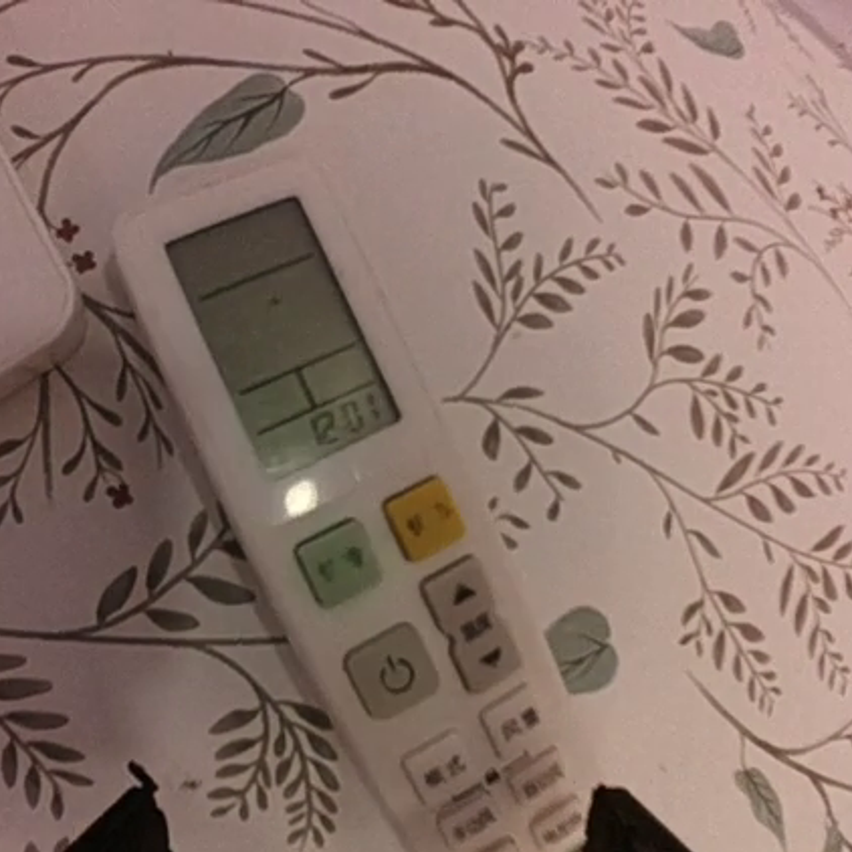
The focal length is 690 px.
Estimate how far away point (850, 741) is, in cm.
15.2
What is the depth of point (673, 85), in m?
0.142
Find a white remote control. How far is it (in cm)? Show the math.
Position in the image: (340, 546)
Opposite edges: (286, 624), (492, 526)
Span in pixels = sqrt((492 - 286)^2 + (624 - 526)^2) = 228 px
True span ≈ 4.1 cm
Depth = focal length * true span / span in pixels = 690 * 4.1 / 228 = 12.4 cm
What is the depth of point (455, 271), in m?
0.124
